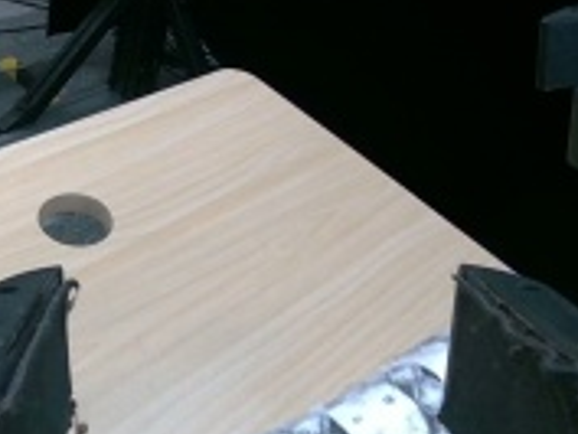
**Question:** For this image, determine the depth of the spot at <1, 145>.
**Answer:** The camera is separated from the spot at <1, 145> by 1364 mm.

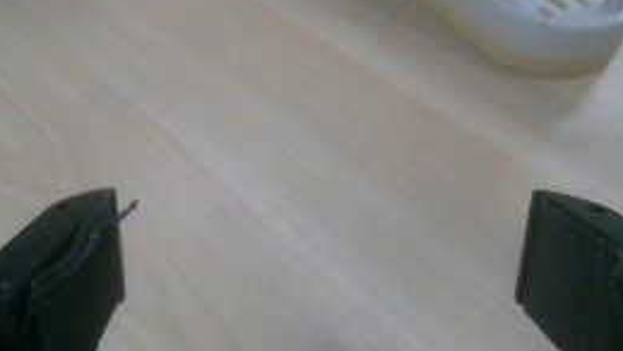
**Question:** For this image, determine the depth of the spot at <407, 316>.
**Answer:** The camera is separated from the spot at <407, 316> by 158 mm.

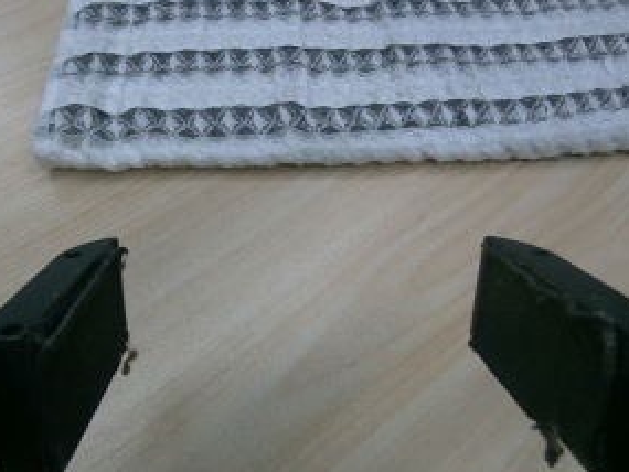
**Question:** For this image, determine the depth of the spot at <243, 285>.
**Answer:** The camera is separated from the spot at <243, 285> by 140 mm.

